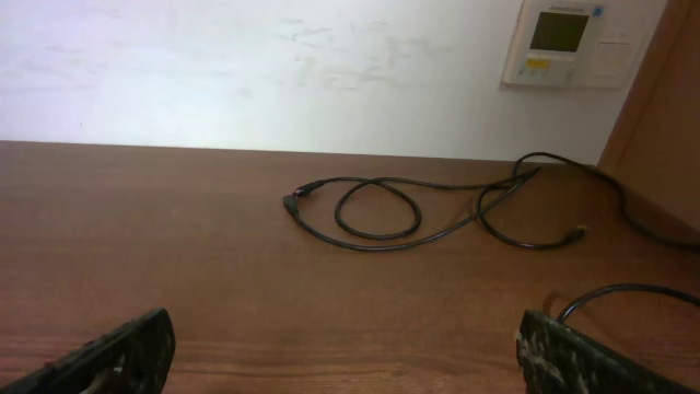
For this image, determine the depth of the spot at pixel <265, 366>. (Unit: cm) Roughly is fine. That's 27 cm.
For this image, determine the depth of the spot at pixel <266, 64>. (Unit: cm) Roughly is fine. That's 54 cm.
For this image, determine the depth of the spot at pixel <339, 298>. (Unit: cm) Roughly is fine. That's 33 cm.
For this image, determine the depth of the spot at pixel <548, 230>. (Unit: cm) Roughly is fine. That's 47 cm.
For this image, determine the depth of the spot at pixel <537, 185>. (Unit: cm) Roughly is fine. That's 58 cm.
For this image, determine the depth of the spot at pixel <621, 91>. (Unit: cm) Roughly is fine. That's 61 cm.
